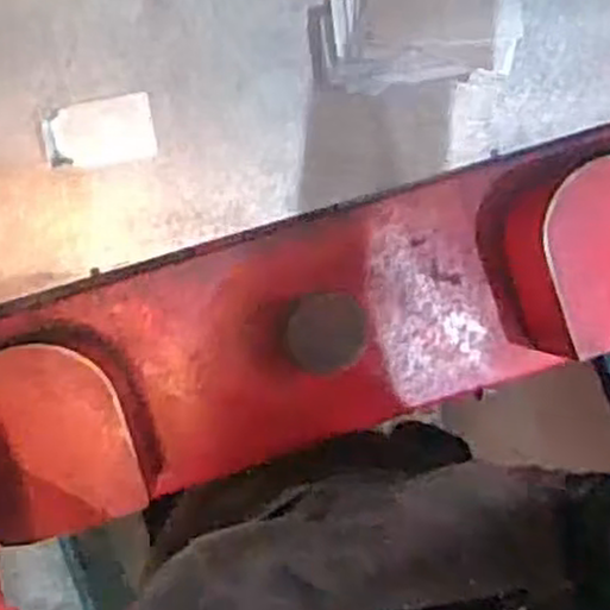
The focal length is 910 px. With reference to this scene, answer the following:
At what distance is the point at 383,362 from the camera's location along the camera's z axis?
65.5 cm

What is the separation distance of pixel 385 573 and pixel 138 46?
0.344 meters

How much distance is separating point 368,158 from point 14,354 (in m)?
0.248

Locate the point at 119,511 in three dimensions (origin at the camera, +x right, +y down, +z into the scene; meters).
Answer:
(-0.114, 0.127, 0.560)

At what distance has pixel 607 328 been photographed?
1.951ft

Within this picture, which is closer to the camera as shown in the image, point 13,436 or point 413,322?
point 13,436

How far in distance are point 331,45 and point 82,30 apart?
145 mm

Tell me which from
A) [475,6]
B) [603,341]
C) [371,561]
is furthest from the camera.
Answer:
[603,341]

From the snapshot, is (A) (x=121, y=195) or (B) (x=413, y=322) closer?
(A) (x=121, y=195)

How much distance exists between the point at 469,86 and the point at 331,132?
0.088m

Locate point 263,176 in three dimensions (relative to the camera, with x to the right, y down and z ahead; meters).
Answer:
(-0.025, -0.077, 0.541)

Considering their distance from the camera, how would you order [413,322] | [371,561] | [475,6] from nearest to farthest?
1. [371,561]
2. [475,6]
3. [413,322]

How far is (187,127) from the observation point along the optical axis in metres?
0.531

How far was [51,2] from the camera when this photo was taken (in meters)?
0.518

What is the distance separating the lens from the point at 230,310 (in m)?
0.647

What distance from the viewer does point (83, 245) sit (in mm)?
529

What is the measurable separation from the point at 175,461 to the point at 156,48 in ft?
0.927

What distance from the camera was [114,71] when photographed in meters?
0.527

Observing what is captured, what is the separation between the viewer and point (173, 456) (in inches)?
25.09

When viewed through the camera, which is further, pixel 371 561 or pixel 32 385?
pixel 32 385

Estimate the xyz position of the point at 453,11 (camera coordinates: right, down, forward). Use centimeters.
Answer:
(8.4, -16.6, 51.3)

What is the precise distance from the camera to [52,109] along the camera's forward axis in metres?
0.524

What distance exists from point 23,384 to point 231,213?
0.168 meters
